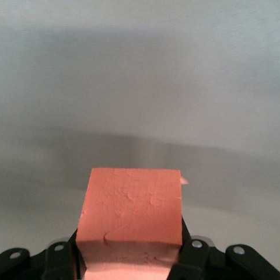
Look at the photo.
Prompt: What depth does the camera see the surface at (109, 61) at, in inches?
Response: 8

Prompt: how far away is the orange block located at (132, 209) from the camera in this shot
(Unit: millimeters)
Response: 140

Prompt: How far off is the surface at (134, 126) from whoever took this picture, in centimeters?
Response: 24

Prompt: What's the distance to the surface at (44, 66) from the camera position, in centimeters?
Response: 23

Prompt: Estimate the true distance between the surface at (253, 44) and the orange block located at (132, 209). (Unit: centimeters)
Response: 17

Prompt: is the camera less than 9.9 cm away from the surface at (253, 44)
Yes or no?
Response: no

